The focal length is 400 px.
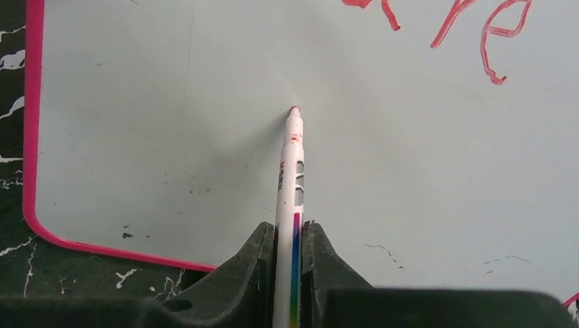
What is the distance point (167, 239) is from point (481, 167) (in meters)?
0.193

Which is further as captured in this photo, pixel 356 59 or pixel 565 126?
pixel 565 126

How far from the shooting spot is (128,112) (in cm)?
19.2

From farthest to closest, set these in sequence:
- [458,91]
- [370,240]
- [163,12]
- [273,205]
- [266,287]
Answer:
[370,240] > [273,205] > [458,91] > [163,12] > [266,287]

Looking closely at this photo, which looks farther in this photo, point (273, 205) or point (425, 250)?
point (425, 250)

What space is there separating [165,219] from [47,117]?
3.17 inches

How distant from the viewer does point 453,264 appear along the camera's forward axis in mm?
284

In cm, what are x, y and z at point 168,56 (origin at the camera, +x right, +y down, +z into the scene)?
(-5.2, -4.6, 17.8)

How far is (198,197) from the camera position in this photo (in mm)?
228

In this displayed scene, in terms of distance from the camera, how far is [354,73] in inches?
7.40

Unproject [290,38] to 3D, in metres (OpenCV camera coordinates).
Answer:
(0.001, -0.054, 0.176)

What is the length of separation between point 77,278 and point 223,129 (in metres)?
0.150

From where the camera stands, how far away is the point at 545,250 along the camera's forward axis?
28.2 cm

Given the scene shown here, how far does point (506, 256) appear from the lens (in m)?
0.283

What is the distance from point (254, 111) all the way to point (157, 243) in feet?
0.359

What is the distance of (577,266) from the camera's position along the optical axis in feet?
0.978

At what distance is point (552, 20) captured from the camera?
0.585ft
